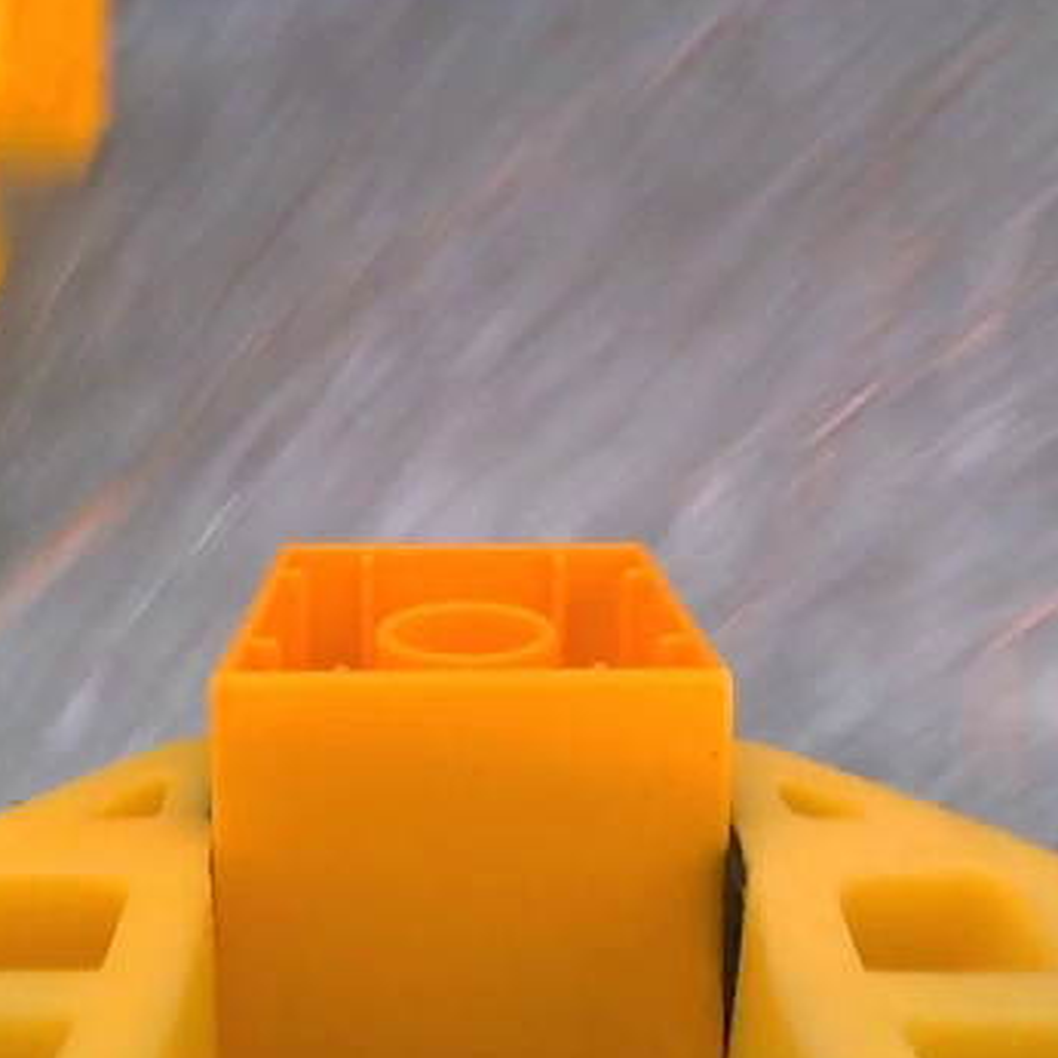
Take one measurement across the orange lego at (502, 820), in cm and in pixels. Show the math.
Real size ≈ 3.2 cm
Edges: (213, 820), (731, 820)
Size in the image = 731 − 213 = 518 px
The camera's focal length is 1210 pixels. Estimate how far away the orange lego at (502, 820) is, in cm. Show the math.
Depth = focal length × real size ÷ size in the image = 1210 × 3.2 ÷ 518 = 7.5 cm
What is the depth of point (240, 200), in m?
0.26
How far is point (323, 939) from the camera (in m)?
0.07
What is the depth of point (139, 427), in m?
0.24
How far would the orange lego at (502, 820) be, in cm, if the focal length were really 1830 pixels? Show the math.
Depth = focal length × real size ÷ size in the image = 1830 × 3.2 ÷ 518 = 11.3 cm
